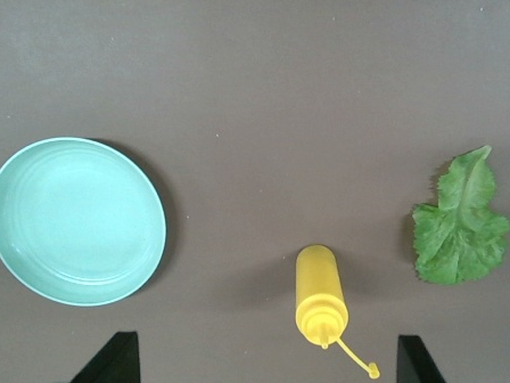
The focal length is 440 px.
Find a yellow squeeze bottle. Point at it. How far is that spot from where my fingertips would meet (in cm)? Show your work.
Where the fingertips would meet: pixel (271, 344), depth ≈ 16.4 cm
Yellow squeeze bottle: pixel (321, 293), depth ≈ 39.2 cm
Forward = object depth - fingertip depth = 39.2 - 16.4 = 22.8 cm
Right of the fingertips ≈ 2.9 cm
Down from the fingertips ≈ 3.7 cm
Total distance = √(forward² + right² + down²) = √(22.8² + 2.9² + 3.7²) = 23.3 cm
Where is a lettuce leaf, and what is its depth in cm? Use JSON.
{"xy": [461, 222], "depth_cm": 50.9}
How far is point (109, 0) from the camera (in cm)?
46.2
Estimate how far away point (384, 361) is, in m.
0.56
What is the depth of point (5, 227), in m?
0.50
